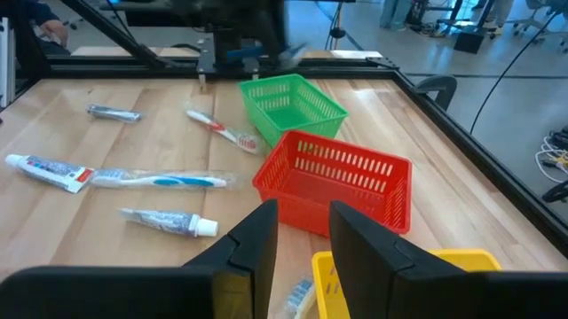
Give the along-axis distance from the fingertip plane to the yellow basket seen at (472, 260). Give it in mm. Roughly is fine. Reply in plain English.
Depth-wise, along the approach, the yellow basket seen at (472, 260) lies in front of the fingers by 96 millimetres.
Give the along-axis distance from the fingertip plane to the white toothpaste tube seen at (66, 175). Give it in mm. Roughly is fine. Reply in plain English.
Depth-wise, along the approach, the white toothpaste tube seen at (66, 175) lies in front of the fingers by 218 millimetres.
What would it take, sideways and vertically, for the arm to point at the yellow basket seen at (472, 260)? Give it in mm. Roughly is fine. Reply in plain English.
To face the yellow basket seen at (472, 260) head-on, the hand should translate 146 millimetres to the right and 103 millimetres down.
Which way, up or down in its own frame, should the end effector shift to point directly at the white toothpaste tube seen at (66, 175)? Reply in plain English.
For pointing at the white toothpaste tube seen at (66, 175), the required vertical shift in gripper coordinates is down.
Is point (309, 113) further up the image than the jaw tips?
Yes.
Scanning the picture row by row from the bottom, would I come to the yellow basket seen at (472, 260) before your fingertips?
Yes.
